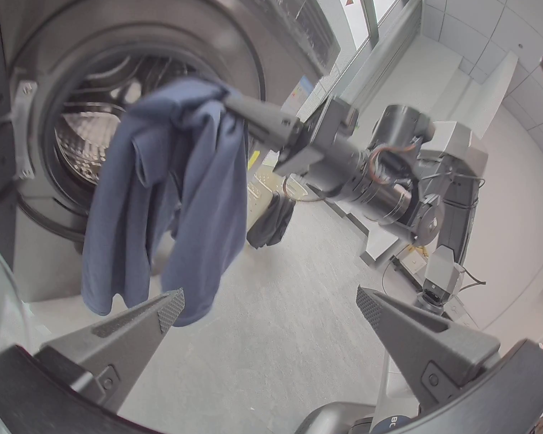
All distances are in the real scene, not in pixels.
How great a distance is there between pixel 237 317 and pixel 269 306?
170 millimetres

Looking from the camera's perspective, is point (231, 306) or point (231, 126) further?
point (231, 306)

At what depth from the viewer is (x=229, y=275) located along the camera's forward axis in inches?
29.61

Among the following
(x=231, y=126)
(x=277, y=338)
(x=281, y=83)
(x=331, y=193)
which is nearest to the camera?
(x=231, y=126)

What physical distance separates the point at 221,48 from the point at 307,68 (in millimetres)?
198

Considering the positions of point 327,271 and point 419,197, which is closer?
point 419,197

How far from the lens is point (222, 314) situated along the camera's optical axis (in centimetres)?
60.1

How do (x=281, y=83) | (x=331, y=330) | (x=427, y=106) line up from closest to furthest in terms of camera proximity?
(x=281, y=83), (x=331, y=330), (x=427, y=106)

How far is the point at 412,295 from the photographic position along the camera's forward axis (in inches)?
73.91

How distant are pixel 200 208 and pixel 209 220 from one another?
0.48 inches

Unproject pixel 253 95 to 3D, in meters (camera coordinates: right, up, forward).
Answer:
(-0.033, 0.221, 0.296)

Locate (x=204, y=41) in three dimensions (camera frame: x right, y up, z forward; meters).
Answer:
(-0.090, 0.234, 0.174)

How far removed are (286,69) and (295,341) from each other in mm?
875

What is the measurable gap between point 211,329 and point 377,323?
1.986 feet

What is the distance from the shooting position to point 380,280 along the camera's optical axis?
165.9 cm

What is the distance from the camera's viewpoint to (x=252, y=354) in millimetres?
545

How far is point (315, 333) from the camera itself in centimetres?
75.8

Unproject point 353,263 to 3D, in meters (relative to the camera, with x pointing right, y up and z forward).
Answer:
(0.740, -0.430, 1.584)

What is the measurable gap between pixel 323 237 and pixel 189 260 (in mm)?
1575

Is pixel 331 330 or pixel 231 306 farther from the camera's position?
pixel 331 330

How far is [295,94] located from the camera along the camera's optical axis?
35.0 cm

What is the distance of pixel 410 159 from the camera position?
15.7cm

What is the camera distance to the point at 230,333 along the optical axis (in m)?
0.56
